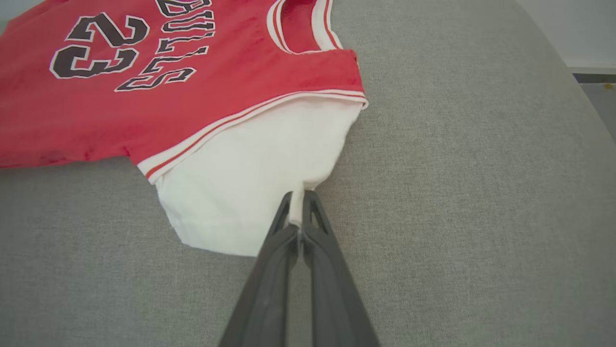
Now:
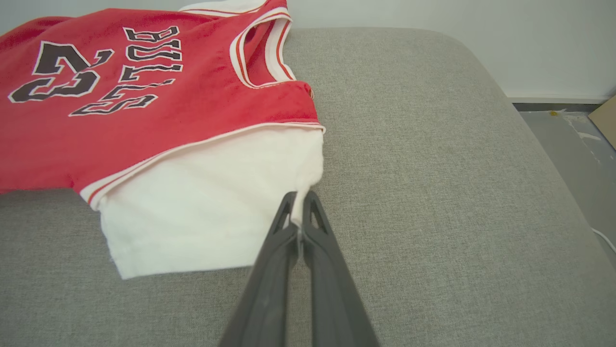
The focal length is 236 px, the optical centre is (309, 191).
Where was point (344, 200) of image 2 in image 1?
[389, 163]
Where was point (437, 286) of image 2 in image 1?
[481, 250]
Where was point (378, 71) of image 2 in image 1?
[425, 30]
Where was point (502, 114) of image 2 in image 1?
[559, 80]
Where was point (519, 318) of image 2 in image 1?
[563, 287]
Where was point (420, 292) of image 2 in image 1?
[464, 255]
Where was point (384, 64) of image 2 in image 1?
[431, 22]
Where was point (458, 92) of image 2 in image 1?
[512, 54]
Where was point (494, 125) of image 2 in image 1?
[549, 91]
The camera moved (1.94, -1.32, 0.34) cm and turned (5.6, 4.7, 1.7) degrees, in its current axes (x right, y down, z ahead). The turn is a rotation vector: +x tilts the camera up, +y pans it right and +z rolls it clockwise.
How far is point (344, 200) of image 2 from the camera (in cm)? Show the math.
Same point in image 1: (389, 163)
Lens distortion: small
With the camera's turn undone = (389, 163) rotated by (-5.6, -4.7, -1.7) degrees = (367, 185)
Shift in x = 367 - 344 = 23 px
Pixels from centre = 367 - 309 = 58 px
Depth = (focal length * move right - pixels from centre * move ahead) / shift = (236 * 1.94 - 58 * 0.34) / 23 = (457.84 - 19.72) / 23 = 438.12 / 23 = 19.0 cm
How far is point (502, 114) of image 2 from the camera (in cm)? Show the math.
Same point in image 1: (559, 80)
Lens distortion: too large to triangulate
Depth by eye: about 26.6 cm
